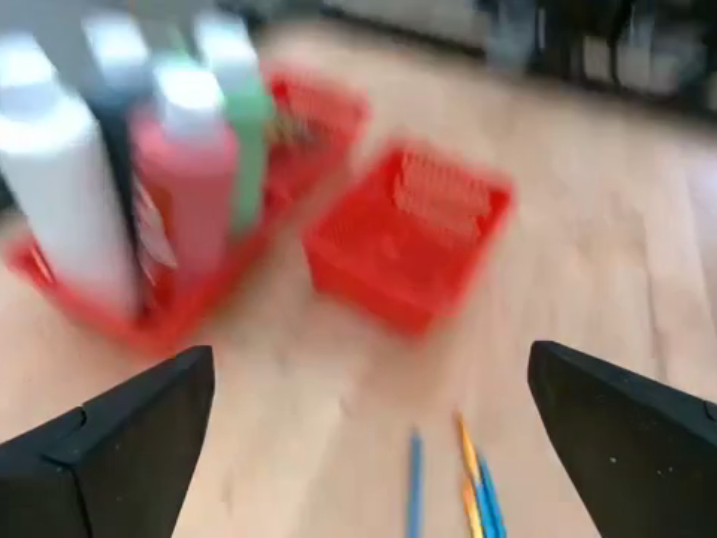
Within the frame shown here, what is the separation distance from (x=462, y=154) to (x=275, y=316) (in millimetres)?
289

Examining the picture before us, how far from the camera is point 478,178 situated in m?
0.392

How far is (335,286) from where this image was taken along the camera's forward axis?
1.098 ft

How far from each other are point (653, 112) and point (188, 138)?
24.69 inches

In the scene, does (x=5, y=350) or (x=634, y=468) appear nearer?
(x=634, y=468)

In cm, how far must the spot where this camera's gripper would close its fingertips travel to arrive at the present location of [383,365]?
22.0

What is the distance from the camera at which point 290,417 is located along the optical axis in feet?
0.950

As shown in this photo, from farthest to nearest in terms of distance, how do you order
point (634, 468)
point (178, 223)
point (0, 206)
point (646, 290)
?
point (646, 290)
point (0, 206)
point (178, 223)
point (634, 468)

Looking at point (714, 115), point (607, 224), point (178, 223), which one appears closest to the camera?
point (178, 223)

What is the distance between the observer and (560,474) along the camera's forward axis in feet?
0.957

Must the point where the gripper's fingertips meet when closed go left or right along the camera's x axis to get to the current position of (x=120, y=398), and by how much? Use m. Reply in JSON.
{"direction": "left", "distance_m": 0.041}

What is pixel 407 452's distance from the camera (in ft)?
0.940

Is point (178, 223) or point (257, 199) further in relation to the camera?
point (257, 199)

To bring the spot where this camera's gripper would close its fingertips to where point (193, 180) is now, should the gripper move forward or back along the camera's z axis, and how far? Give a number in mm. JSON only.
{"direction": "forward", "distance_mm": 111}

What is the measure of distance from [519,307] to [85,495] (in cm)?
35.7

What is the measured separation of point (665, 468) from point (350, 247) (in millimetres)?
329

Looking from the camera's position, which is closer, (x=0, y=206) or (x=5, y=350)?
(x=5, y=350)

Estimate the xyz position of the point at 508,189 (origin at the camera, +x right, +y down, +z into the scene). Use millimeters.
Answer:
(116, -62, 385)

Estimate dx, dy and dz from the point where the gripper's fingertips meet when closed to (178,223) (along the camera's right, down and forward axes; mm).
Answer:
(-93, -43, 128)

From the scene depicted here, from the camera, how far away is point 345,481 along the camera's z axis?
0.268m

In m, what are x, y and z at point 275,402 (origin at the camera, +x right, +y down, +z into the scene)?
(-0.051, 0.082, 0.294)

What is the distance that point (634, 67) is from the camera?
2.141 ft

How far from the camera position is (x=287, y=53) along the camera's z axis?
0.630m

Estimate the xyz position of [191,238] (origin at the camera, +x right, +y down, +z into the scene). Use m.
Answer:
(-0.088, -0.016, 0.249)

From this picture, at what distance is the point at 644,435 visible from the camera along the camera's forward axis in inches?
2.99

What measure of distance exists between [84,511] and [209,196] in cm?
19.2

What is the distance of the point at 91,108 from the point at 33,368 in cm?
16.4
